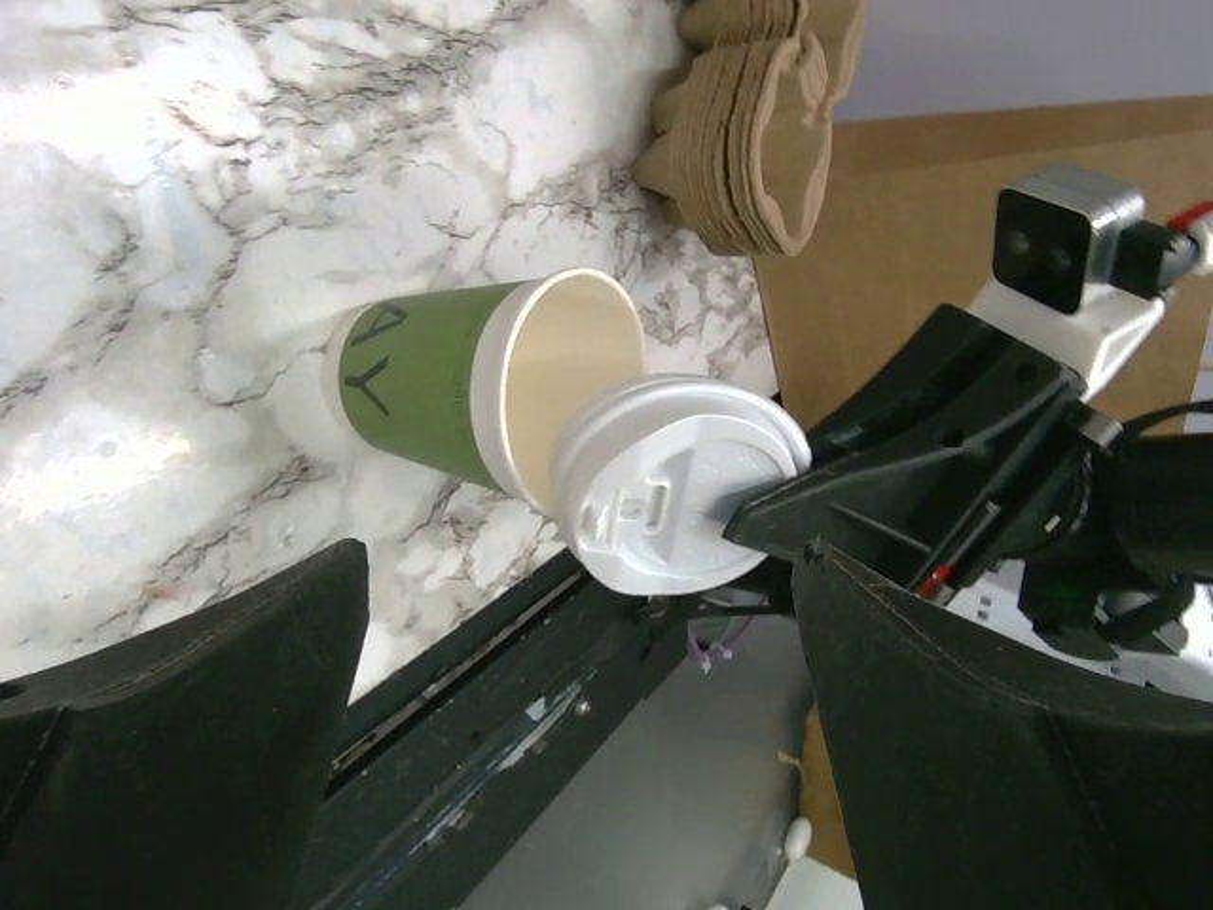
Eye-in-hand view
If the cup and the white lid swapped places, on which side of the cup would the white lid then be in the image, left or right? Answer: left
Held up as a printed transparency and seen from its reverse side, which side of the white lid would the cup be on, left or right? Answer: right
